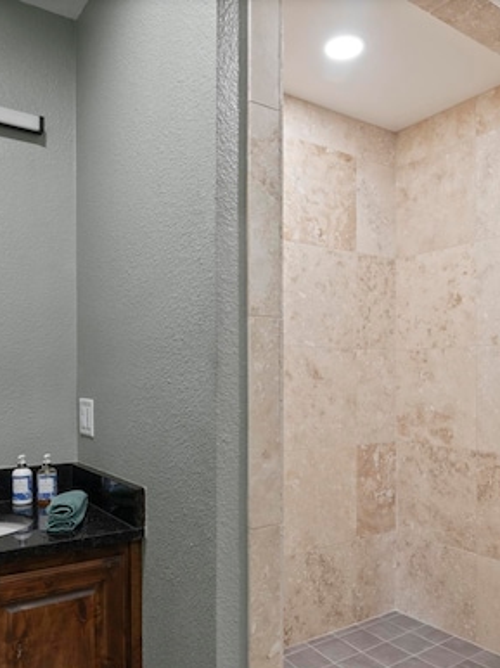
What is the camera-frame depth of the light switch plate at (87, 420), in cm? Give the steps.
Edge pixels: (86, 397), (87, 437)
Real size parallel to the image plane ≈ 14.9 cm
Size in pixels = √((87 − 86)² + (437 − 397)²) = 40 px
Focal length ≈ 580 px
Distance from the camera = focal length × real size / size in pixels = 580 × 14.9 / 40 = 216.1 cm
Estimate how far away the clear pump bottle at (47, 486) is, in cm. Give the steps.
Edge pixels: (46, 452), (46, 529)
Real size parallel to the image plane ≈ 27.2 cm
Size in pixels = 529 − 452 = 77 px
Distance from the camera = focal length × real size / size in pixels = 580 × 27.2 / 77 = 204.9 cm
